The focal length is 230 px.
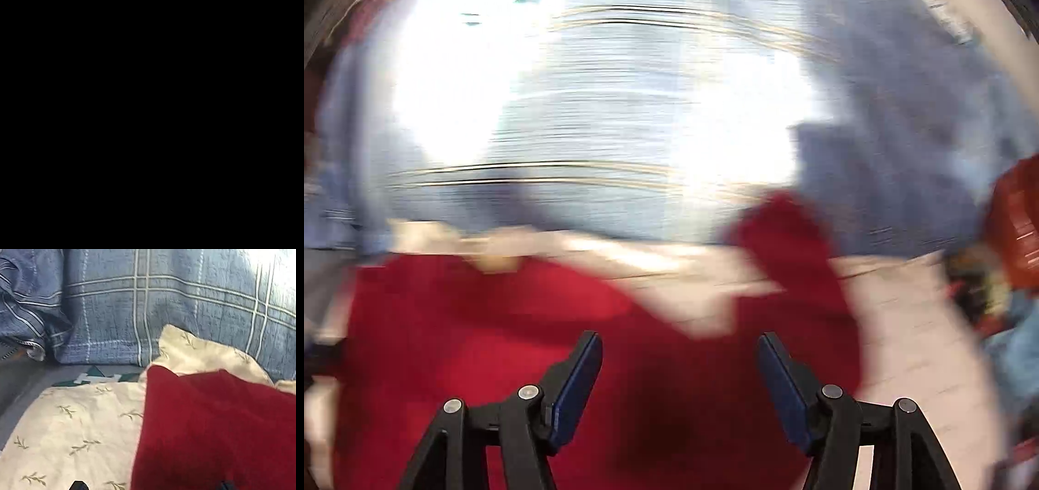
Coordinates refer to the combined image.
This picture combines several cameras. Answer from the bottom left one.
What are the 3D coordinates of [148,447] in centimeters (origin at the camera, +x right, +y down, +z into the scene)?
(0.0, 5.1, 14.5)

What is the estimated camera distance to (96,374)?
0.958 feet

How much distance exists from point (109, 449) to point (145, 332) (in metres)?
0.163

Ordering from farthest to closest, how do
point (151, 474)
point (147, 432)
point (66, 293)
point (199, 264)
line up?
point (66, 293) > point (199, 264) > point (147, 432) > point (151, 474)

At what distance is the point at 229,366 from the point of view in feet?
0.852

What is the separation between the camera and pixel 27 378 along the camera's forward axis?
0.267 meters

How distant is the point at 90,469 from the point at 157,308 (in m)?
0.191

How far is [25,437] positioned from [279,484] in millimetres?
217

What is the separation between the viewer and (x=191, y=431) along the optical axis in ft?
0.502

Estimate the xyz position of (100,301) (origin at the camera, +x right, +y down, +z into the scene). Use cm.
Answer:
(-5.9, -8.8, 28.4)

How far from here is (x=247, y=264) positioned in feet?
0.779

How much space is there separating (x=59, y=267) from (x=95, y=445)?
22.7 cm

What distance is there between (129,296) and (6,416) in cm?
19.9

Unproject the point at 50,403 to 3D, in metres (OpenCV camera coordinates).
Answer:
(-0.102, 0.032, 0.226)

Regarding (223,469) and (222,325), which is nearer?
(223,469)

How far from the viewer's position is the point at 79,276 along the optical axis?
0.282m

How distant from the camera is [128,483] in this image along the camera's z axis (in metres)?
0.142

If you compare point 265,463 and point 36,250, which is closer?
point 265,463

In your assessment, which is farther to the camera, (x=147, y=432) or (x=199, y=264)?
(x=199, y=264)

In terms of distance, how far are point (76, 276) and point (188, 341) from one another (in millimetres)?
170

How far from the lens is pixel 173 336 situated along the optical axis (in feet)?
0.901

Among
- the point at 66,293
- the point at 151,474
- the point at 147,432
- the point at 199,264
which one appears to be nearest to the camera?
the point at 151,474

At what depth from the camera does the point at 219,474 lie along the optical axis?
0.130 meters
